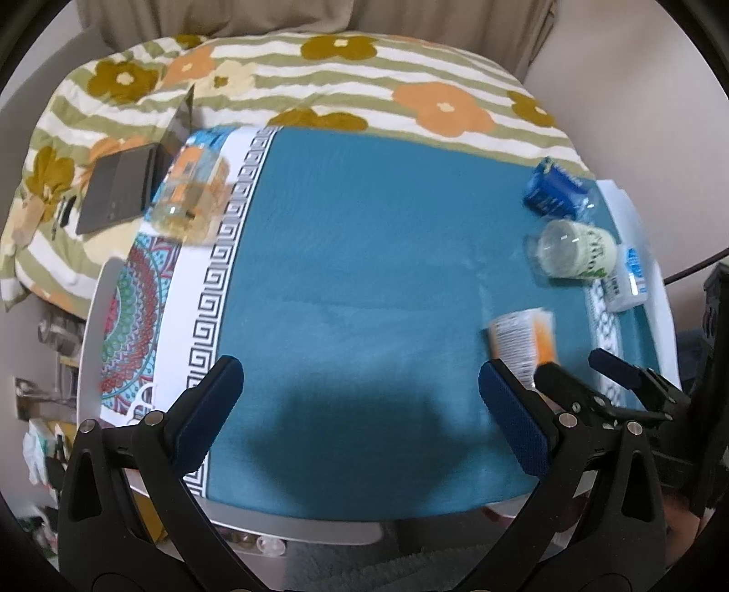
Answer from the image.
- The floral blanket at (346,91) and pixel (373,459): which one is nearer to the camera? Answer in a sentence.
- Checking the floral blanket at (346,91) against pixel (373,459), the one with less depth is pixel (373,459).
- How far is the floral blanket at (346,91) to pixel (345,135)? Answer in a sentence.
- Going straight from the floral blanket at (346,91) to pixel (345,135) covers 17.9 in.
- depth of the yellow-orange cup at (192,201)
Answer in a sentence.
- Relative to the camera, the yellow-orange cup at (192,201) sits at a depth of 7.8 in.
- what is distance of pixel (567,91) to the camera
Tell me briefly.
- The z-distance from the camera to pixel (567,91) is 28.5 in.
- How far away from the viewer does pixel (247,133) sit? Tell me briefly.
- The distance from the camera to pixel (247,133) is 11.7 in.
- In three-dimensional space, how far apart are pixel (522,381) and the yellow-orange cup at (192,201)? Answer in a sentence.
- The distance from pixel (522,381) to the yellow-orange cup at (192,201) is 11.6 in.
- Please report how much more distance separates the camera from pixel (345,135) than from pixel (356,381). Answer in a sentence.
- The distance from the camera to pixel (345,135) minus the distance to pixel (356,381) comes out to 3.9 in.
